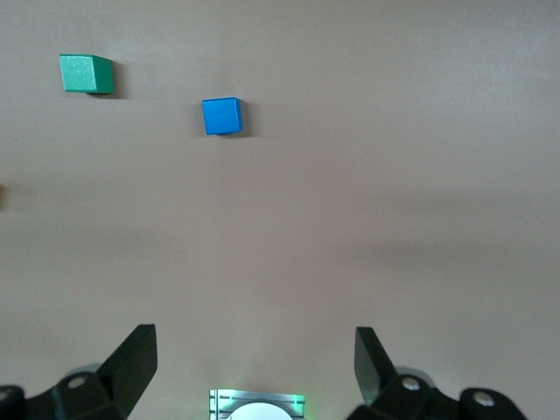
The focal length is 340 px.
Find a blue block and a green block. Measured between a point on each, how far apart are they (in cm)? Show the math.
Blue block: at (222, 115), depth ≈ 48.5 cm
Green block: at (86, 73), depth ≈ 47.3 cm
Gap in the image plane ≈ 20.0 cm
Depth gap = 48.5 − 47.3 = 1.2 cm
Straight-line distance = √(gap in the image plane² + depth gap²) = √(20.0² + 1.2²) = 20.0 cm
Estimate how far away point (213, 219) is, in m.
0.59
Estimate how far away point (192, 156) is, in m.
0.56
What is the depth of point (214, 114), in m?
0.48
